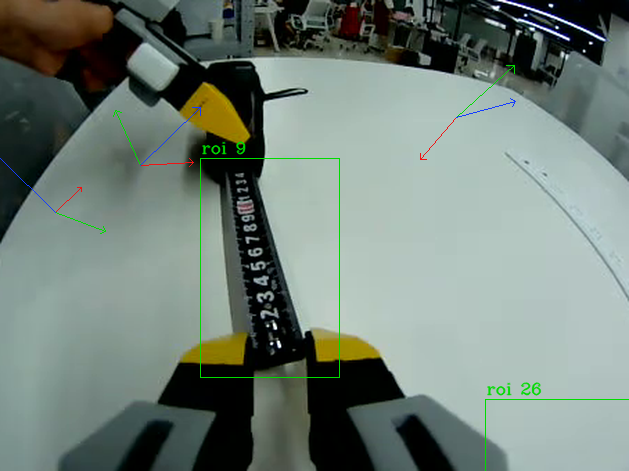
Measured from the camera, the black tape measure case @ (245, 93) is twenty centimetres away.
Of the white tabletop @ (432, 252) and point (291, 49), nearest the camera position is the white tabletop @ (432, 252).
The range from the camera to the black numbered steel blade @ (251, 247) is sixteen centimetres.
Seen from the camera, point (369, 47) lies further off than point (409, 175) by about three hundred fifty-five centimetres.
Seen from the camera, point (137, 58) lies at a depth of fourteen centimetres.
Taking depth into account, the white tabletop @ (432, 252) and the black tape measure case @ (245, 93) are eighteen centimetres apart.
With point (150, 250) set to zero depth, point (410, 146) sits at fourteen centimetres.
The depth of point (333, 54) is three hundred forty-one centimetres.
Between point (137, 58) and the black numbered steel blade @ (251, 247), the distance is fourteen centimetres.
